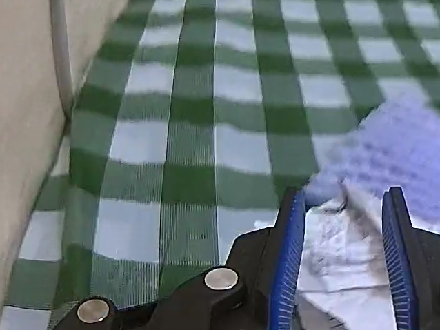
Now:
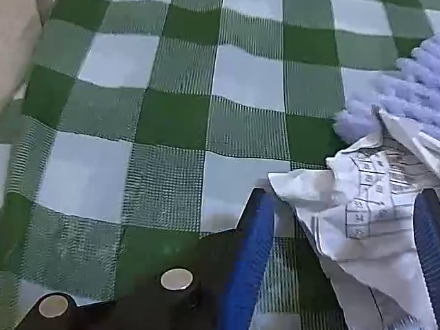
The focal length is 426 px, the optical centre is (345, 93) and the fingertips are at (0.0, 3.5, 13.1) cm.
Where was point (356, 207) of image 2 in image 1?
[319, 251]
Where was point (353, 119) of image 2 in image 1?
[318, 188]
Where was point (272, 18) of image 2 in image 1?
[254, 100]
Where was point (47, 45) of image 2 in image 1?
[77, 131]
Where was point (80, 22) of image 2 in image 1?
[101, 111]
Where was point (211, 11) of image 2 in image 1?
[205, 97]
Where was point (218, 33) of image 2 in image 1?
[213, 115]
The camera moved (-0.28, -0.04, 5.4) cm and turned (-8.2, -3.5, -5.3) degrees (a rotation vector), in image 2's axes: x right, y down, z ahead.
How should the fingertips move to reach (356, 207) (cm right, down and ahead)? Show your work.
Match in image 1: (319, 251)
Lens distortion: too large to triangulate
Depth ≈ 13.1 cm
Right of the camera = (x - centre x) · depth / focal length = (356 - 345) · 13.1 / 426 = 0.3 cm
Down from the camera = (y - centre y) · depth / focal length = (207 - 93) · 13.1 / 426 = 3.5 cm
From the fingertips = (right, down, depth) - fingertips = (0.3, 3.5, 13.1) - (0.0, 3.5, 13.1) = (0.3, 0.0, 0.0) cm
If I closed now, would that point be between the fingertips? yes
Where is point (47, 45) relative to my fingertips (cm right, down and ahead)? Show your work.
Match in image 1: (77, 131)
Lens distortion: too large to triangulate
Depth ≈ 14.7 cm
Right of the camera ≈ -12.6 cm
Down from the camera ≈ -2.0 cm
From the fingertips = (right, down, depth) - fingertips = (-12.6, -2.0, 14.7) - (0.0, 3.5, 13.1) = (-12.6, -5.5, 1.6) cm
If I closed now, would that point be between the fingertips? no
